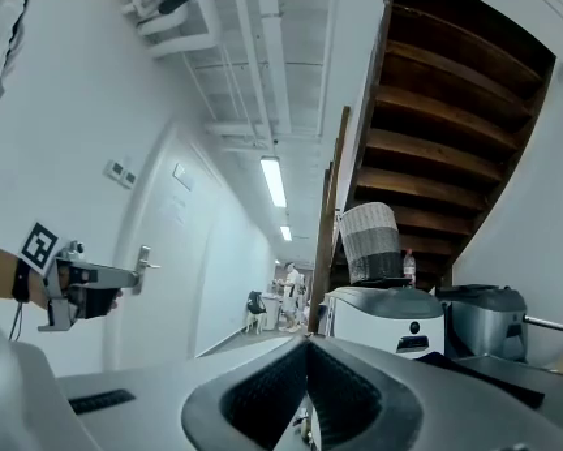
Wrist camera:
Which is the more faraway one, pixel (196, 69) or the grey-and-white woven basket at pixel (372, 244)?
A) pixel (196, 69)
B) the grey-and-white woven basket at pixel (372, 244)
A) pixel (196, 69)
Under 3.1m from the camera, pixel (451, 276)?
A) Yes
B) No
A) Yes
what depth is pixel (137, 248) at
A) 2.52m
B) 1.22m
B) 1.22m
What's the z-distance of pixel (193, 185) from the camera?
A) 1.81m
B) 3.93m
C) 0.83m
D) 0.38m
A) 1.81m
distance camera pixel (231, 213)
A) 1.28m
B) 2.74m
B) 2.74m
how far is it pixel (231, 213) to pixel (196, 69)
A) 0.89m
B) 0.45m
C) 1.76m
C) 1.76m
